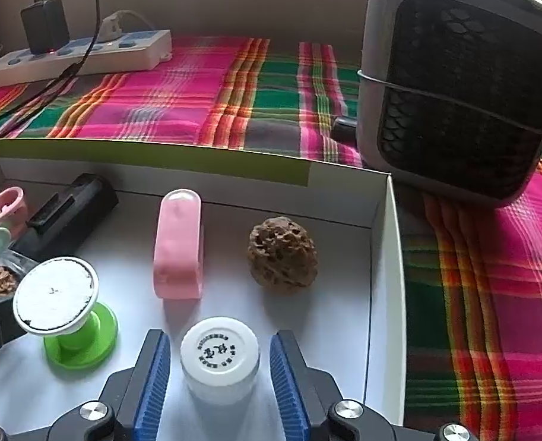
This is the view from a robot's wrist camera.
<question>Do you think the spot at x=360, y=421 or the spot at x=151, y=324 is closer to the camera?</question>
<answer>spot at x=360, y=421</answer>
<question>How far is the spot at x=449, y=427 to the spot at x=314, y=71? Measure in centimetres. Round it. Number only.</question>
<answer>34</answer>
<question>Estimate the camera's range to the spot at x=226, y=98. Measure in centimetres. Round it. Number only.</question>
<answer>29</answer>
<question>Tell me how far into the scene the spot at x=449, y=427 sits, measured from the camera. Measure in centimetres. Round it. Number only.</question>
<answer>7</answer>
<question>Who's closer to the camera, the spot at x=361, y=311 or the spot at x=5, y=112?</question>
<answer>spot at x=361, y=311</answer>
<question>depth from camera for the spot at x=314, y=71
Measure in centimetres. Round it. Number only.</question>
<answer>34</answer>
